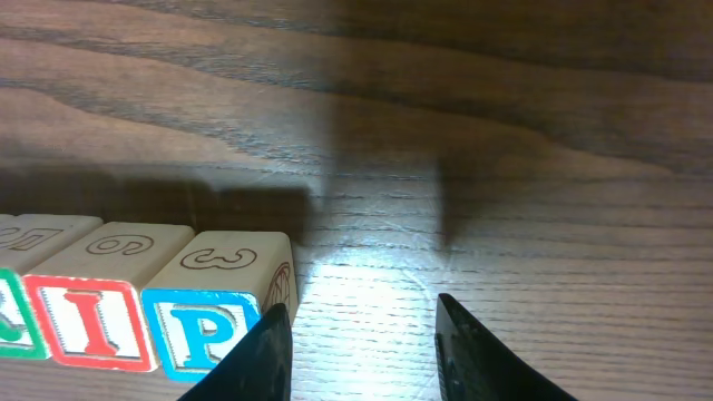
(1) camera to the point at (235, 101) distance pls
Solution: 98 mm
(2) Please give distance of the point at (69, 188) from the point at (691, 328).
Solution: 197 mm
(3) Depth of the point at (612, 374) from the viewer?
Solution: 118 mm
